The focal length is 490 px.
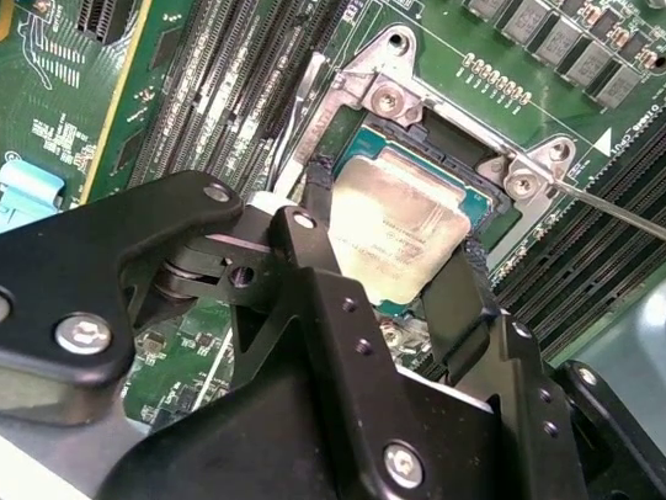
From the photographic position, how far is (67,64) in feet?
0.44

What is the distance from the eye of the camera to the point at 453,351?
12.4 cm

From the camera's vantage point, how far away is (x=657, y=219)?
14.6 cm

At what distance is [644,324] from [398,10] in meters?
0.13

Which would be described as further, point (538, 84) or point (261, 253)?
point (538, 84)

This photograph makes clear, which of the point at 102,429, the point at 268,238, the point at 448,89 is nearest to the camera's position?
the point at 102,429

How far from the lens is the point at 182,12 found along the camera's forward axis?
0.12 metres

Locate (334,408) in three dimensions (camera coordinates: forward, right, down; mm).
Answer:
(67, 0, 22)

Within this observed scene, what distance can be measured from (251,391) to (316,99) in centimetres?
8.9

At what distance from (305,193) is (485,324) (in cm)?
5.5

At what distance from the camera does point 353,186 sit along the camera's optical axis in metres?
0.14

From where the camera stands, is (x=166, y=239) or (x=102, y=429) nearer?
(x=102, y=429)

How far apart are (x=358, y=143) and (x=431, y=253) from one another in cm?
3.9

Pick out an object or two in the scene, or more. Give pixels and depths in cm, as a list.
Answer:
- chip (398, 214): 13.9 cm
- socket (449, 154): 14.0 cm

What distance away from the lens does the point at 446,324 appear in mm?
132

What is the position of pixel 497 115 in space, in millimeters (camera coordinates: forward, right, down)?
(134, 46, -37)

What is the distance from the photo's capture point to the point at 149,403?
0.693 feet

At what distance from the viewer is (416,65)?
0.13 metres
